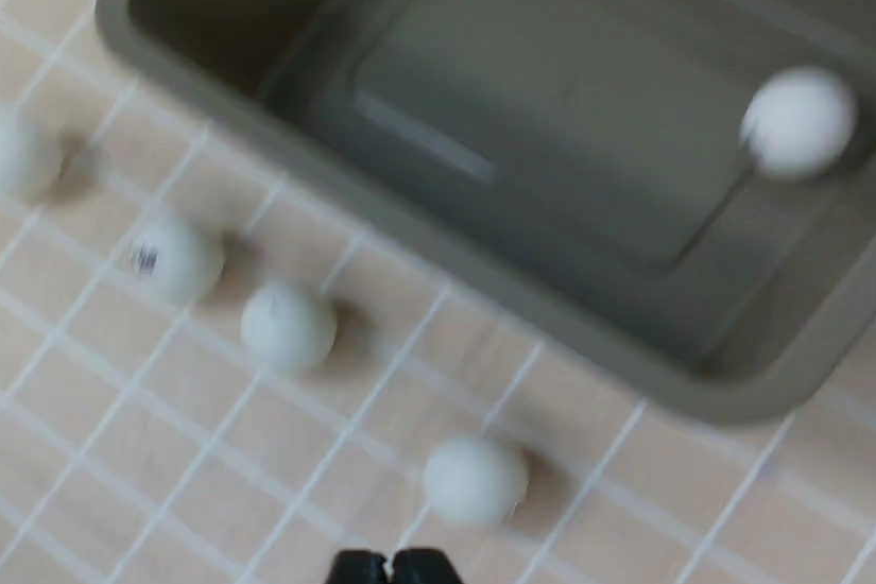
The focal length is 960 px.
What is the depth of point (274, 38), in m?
0.448
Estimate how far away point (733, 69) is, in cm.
41.1
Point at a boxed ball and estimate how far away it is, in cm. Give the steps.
Position in the image: (799, 120)
Opposite edges: (749, 102), (846, 147)
Size in pixels = √((846 − 749)² + (147 − 102)²) = 107 px
True size ≈ 4.0 cm
Depth = focal length × true size / size in pixels = 960 × 4.0 / 107 = 35.9 cm
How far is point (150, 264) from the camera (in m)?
0.406
